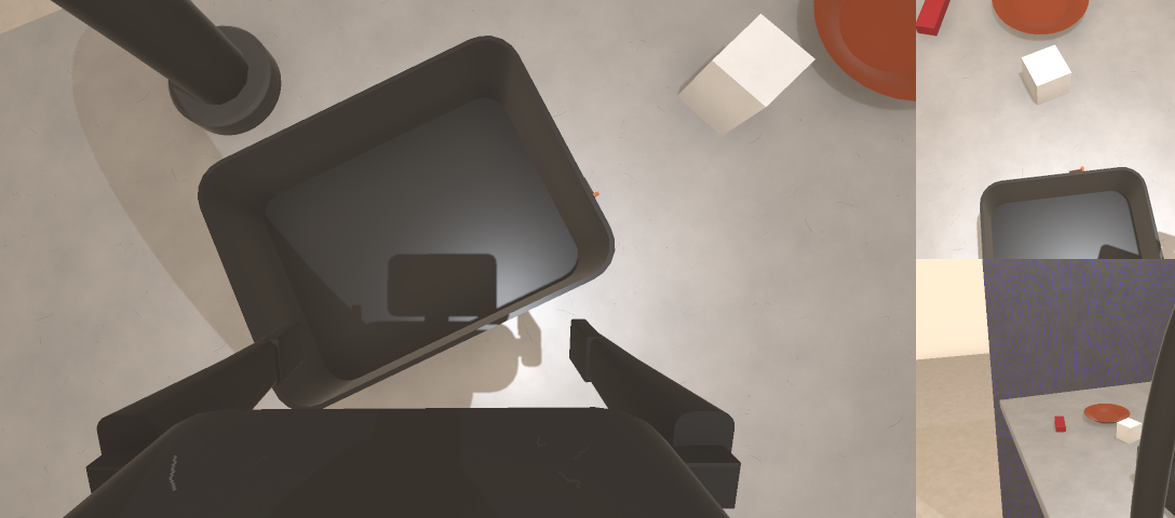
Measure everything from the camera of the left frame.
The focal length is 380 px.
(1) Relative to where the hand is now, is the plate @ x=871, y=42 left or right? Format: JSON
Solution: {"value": "right"}
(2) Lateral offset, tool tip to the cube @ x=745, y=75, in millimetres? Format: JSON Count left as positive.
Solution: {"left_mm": -208}
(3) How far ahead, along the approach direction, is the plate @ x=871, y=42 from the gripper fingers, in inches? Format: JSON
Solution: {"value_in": 7.3}
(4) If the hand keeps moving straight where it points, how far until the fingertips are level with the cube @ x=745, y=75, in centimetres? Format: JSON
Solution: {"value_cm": 13.6}
